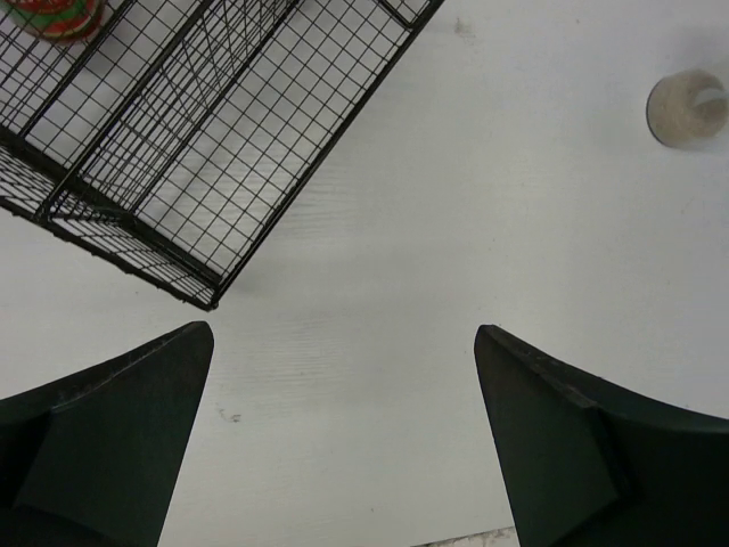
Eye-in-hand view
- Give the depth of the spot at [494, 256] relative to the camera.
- I'd estimate 37.9 centimeters.
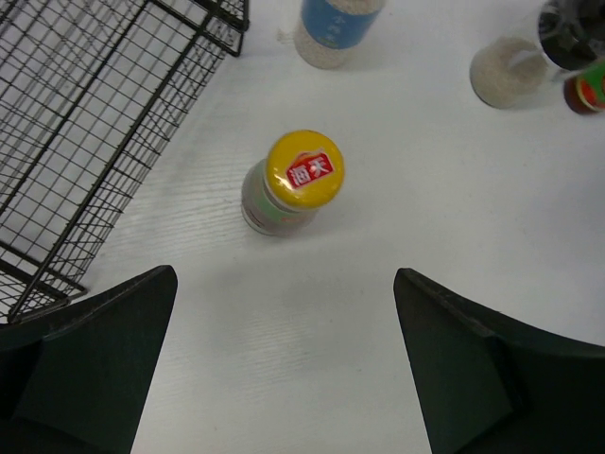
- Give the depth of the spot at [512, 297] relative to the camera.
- I'd estimate 36.9 centimeters.
